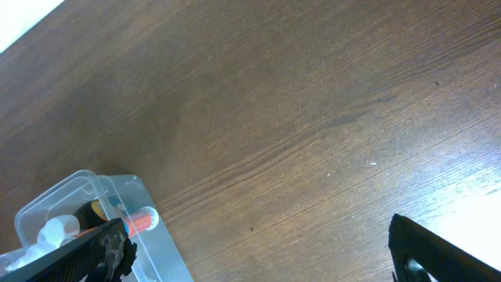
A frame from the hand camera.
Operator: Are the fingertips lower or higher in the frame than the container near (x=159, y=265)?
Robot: higher
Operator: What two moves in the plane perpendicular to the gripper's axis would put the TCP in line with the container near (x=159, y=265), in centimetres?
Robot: left 11.6 and down 21.3
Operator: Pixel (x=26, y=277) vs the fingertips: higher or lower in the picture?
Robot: lower
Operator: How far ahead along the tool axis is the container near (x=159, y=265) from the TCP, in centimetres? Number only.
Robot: 15.7
